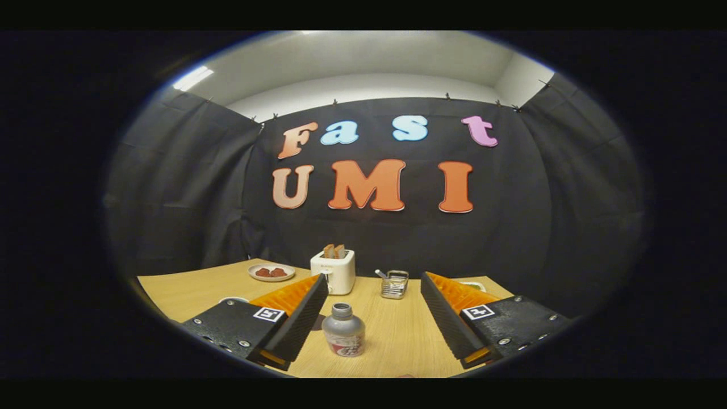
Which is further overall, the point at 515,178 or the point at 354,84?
the point at 354,84

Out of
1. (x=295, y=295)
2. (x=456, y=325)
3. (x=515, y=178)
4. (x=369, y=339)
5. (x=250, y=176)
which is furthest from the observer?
(x=250, y=176)

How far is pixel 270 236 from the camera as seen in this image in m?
0.99

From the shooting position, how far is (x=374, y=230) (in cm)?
84.8

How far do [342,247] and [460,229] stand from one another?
0.52 m

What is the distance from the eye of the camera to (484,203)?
0.74 meters

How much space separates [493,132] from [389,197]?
2.284 feet

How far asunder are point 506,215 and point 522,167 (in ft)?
1.01

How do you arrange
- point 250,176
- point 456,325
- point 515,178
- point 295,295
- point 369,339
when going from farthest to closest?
point 250,176, point 515,178, point 369,339, point 295,295, point 456,325

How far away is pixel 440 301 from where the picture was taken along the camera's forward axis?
97 mm

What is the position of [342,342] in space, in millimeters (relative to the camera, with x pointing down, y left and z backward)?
(235, 42, -219)

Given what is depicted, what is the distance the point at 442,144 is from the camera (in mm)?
785

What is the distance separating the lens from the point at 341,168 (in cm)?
89.1

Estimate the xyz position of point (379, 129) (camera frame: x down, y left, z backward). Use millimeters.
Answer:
(-480, -50, -854)

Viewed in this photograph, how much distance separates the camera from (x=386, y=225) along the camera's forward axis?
83.7 cm

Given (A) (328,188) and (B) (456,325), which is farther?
(A) (328,188)

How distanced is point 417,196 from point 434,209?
10.0 cm

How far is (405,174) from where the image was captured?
821 millimetres

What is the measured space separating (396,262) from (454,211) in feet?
1.24

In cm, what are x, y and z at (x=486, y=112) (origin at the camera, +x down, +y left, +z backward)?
(-63.3, -64.4, -72.7)

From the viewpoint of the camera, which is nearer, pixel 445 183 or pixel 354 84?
pixel 445 183

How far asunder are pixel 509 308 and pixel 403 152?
2.811 feet

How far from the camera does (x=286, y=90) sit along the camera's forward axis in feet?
4.30
